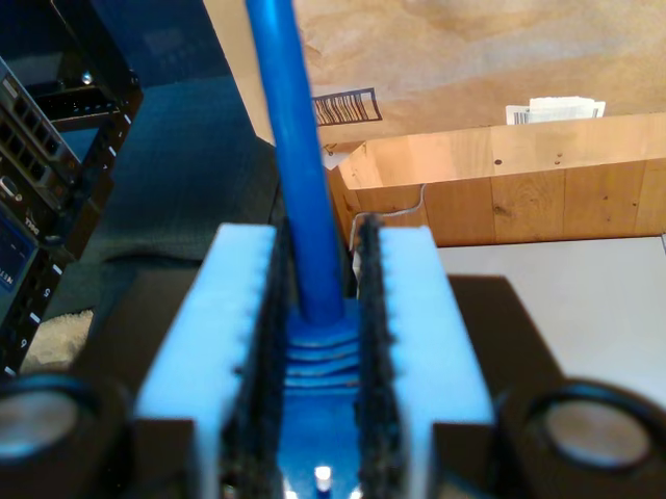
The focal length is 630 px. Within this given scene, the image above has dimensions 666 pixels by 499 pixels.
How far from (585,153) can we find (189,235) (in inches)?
27.17

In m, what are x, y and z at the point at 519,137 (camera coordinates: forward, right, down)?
(0.612, 0.172, -0.106)

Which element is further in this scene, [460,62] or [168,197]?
[168,197]

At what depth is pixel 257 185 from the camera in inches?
45.53

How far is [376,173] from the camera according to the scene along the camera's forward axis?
63.6 centimetres

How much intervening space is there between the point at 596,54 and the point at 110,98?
41.8 centimetres

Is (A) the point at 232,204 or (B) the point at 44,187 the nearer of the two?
(B) the point at 44,187

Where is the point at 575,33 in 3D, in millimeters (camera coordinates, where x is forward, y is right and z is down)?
(467, 172, -156)

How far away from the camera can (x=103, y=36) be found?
57.0cm

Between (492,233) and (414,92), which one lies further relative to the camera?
(492,233)

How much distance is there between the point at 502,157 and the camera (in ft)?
2.089

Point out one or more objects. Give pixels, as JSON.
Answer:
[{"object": "cable", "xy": [399, 213]}]

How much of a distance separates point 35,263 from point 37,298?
0.087ft

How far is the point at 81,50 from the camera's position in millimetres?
554

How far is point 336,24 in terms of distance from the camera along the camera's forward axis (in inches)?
19.46

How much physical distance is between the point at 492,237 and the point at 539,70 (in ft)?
4.763

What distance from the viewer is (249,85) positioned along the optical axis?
0.548 meters

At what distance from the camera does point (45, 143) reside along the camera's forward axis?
0.475 m
